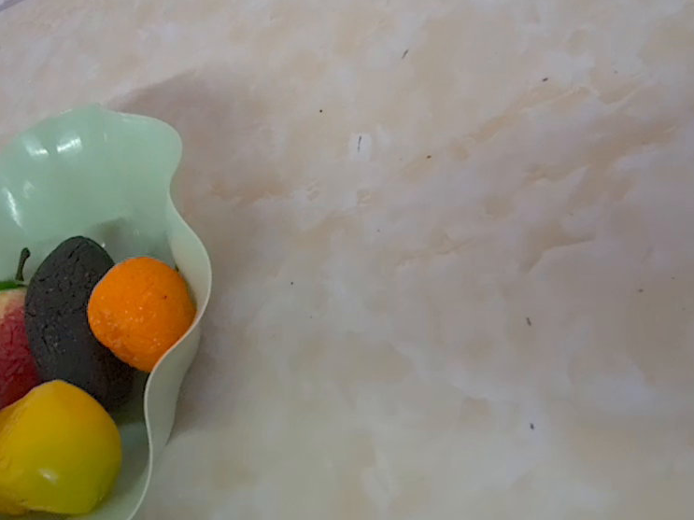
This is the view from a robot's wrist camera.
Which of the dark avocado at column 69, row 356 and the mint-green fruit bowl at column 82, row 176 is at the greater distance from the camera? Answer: the mint-green fruit bowl
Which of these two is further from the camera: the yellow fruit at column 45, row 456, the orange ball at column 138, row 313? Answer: the orange ball
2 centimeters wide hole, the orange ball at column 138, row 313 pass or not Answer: no
